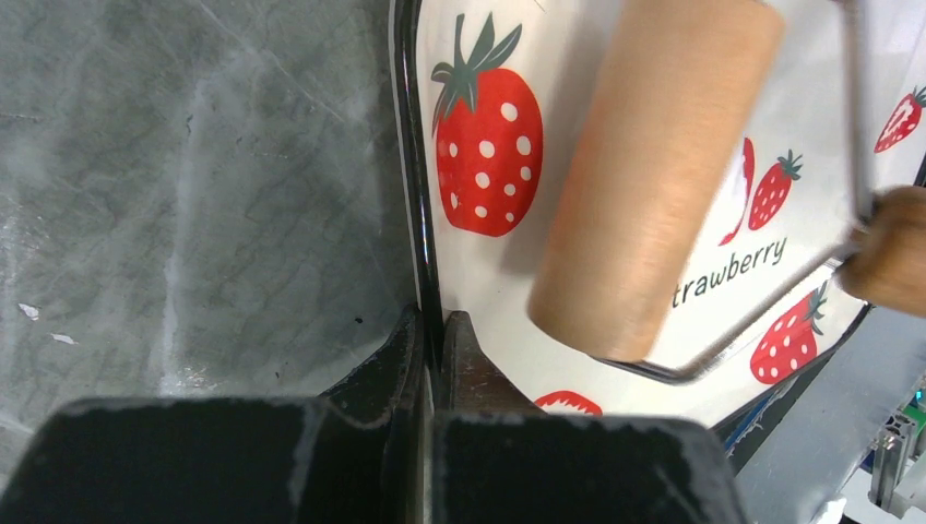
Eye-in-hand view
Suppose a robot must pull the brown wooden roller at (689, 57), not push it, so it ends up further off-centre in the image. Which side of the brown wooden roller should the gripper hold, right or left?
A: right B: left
A
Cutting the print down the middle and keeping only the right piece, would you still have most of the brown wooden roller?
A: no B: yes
B
